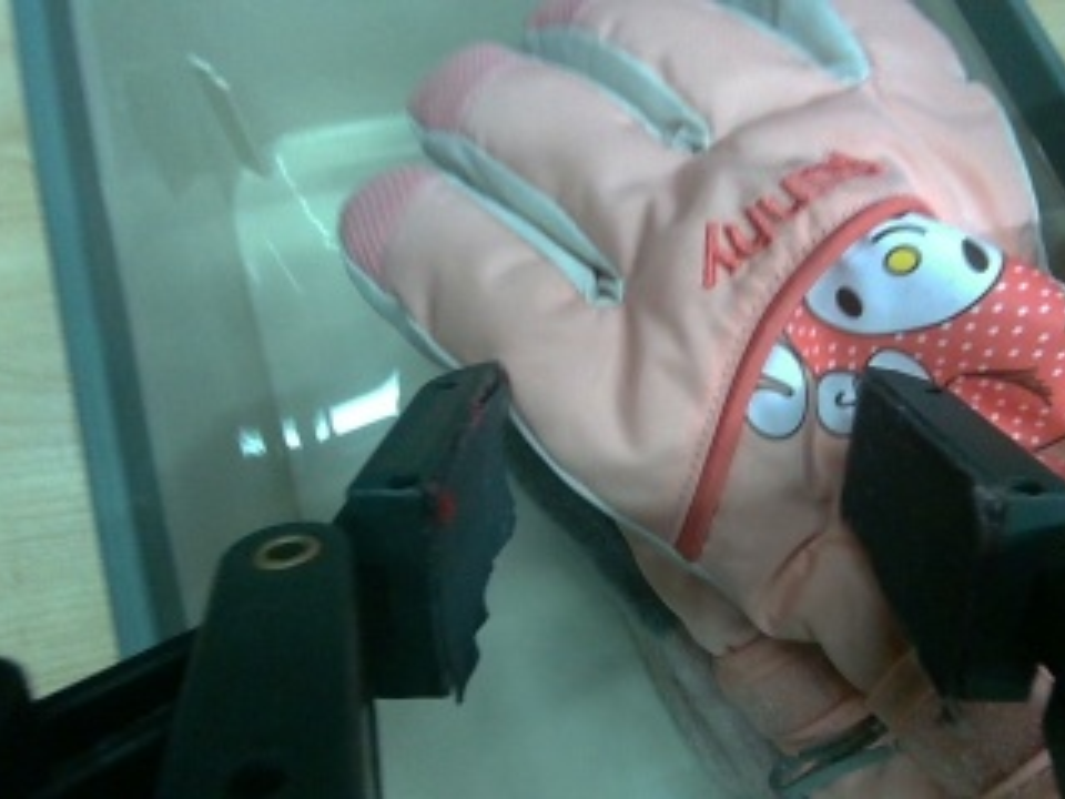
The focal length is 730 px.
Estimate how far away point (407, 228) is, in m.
0.119
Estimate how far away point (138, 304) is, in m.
0.117
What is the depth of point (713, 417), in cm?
10.0
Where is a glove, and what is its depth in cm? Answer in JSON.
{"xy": [707, 224], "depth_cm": 10.2}
